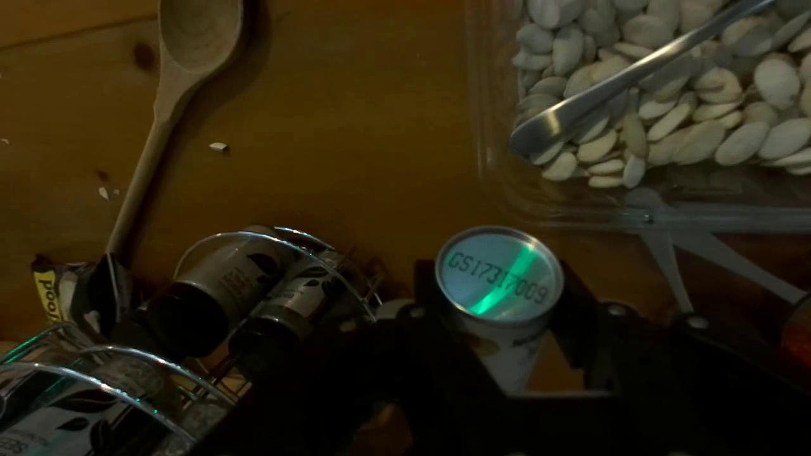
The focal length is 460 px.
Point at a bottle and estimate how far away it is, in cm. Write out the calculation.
Pixel: (499, 274)
Edges: (436, 282), (547, 325)
Size in pixels = sqrt((547 - 436)^2 + (325 - 282)^2) = 119 px
Actual size: about 3.6 cm
Distance from the camera = focal length * actual size / size in pixels = 460 * 3.6 / 119 = 13.9 cm
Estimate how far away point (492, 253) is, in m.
0.148
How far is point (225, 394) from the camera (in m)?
0.208
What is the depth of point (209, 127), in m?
0.321
